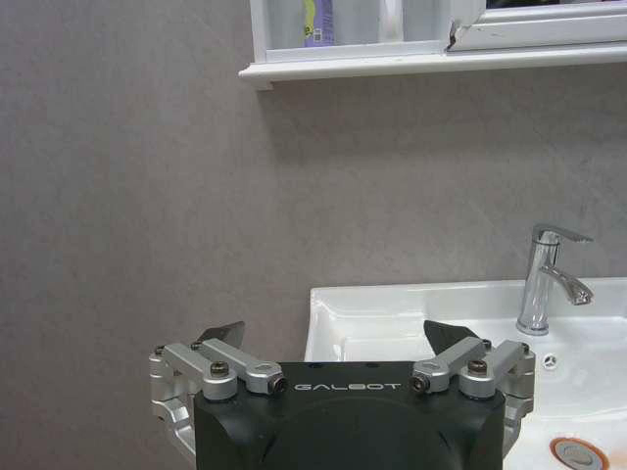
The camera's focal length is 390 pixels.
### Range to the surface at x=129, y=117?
682mm

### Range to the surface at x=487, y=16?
519mm

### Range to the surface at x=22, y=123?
692mm

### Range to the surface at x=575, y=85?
640mm

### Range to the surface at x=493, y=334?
677mm

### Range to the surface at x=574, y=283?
556mm

